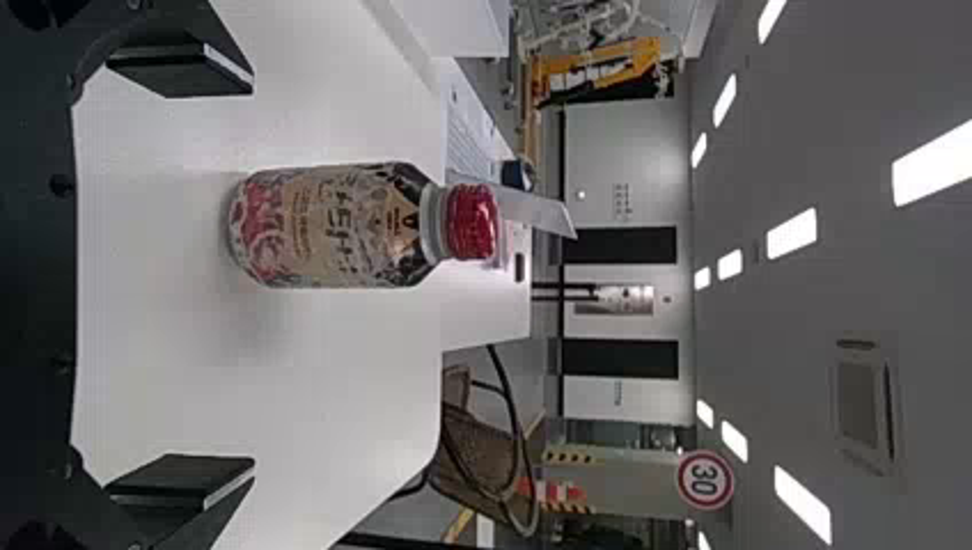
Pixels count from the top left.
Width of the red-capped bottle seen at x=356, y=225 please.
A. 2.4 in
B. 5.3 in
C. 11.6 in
A
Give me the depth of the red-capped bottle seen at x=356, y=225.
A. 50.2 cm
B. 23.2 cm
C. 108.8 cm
B
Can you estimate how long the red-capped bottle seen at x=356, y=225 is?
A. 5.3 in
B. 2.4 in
A
